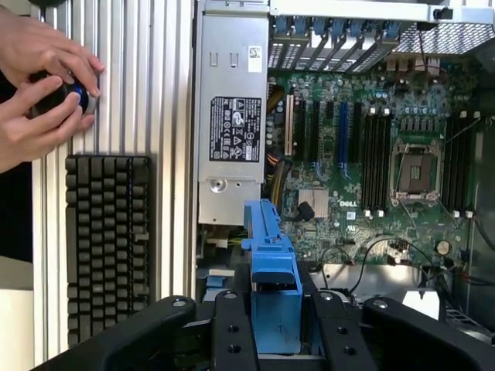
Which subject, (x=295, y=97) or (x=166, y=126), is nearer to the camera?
(x=295, y=97)

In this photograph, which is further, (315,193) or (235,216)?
(315,193)

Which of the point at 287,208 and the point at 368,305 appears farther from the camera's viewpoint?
the point at 287,208

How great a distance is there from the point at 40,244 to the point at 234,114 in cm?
39.8

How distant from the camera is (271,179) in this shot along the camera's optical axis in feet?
1.395

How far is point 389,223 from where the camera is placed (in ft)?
1.535

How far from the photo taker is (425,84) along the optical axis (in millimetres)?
452

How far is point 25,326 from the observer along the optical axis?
22.64 inches

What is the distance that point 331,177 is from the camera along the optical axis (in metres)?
0.461

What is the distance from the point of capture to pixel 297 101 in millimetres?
442

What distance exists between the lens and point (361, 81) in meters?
0.452

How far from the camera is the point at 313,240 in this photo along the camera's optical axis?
46.7cm

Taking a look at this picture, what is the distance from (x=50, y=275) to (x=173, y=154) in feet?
0.912

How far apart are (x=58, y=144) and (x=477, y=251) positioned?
0.637 meters

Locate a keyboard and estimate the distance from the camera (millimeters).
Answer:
(109, 240), 451 millimeters

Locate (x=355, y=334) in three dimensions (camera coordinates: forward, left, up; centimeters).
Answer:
(8.4, -3.0, -4.0)

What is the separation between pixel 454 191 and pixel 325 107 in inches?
9.38

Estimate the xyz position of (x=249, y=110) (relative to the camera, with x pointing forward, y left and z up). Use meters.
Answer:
(0.304, -0.002, 0.078)
